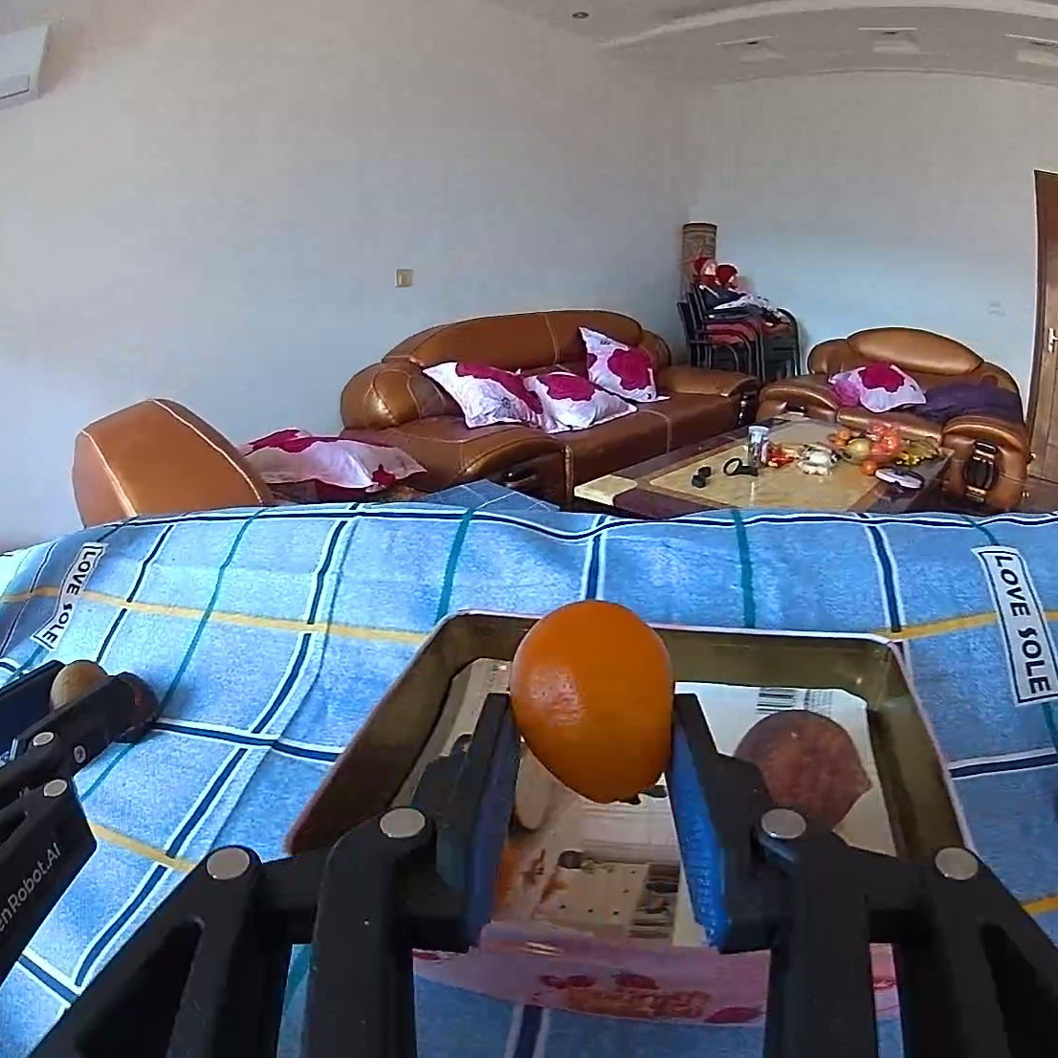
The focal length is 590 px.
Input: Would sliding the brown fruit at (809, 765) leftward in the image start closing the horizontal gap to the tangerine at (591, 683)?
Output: yes
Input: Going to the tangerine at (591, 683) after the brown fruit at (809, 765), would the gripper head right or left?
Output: left
